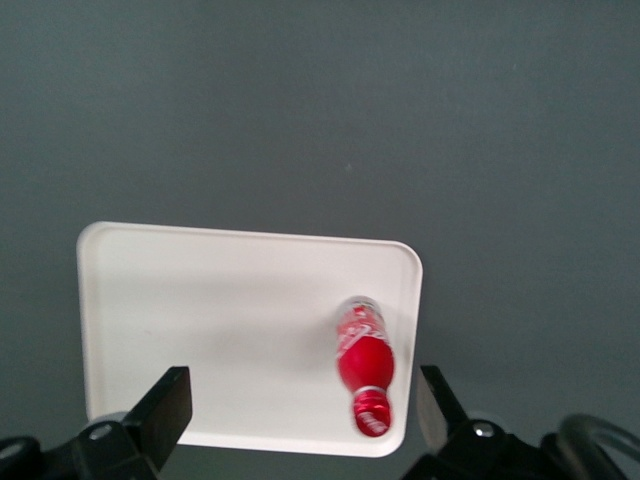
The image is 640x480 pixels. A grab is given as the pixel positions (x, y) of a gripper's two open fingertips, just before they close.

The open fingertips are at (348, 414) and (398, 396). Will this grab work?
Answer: Yes

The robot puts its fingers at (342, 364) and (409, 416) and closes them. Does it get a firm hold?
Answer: Yes

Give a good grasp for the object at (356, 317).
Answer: [[333, 389], [401, 381]]

